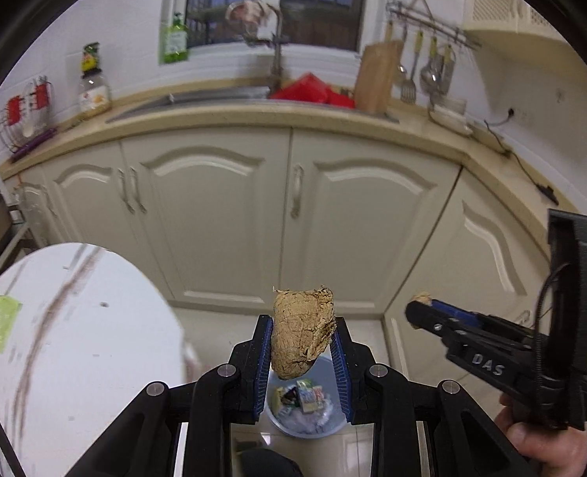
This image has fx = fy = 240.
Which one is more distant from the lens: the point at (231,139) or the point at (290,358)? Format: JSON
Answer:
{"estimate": "point at (231,139)"}
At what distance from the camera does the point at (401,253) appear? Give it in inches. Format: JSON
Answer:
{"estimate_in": 30.4}
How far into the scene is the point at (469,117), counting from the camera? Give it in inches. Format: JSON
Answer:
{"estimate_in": 34.3}
